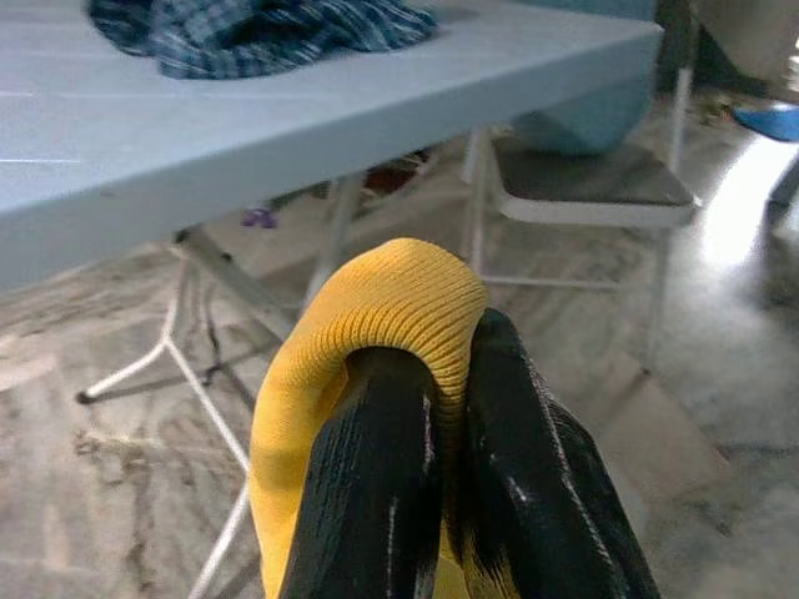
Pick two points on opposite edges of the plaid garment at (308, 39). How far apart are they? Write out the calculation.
Real size ≈ 29.0 cm
Edges: (110, 39), (423, 39)
Apparent size = 423 - 110 = 313 px
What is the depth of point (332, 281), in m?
0.086
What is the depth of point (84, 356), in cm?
109.4
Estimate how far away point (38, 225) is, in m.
0.266
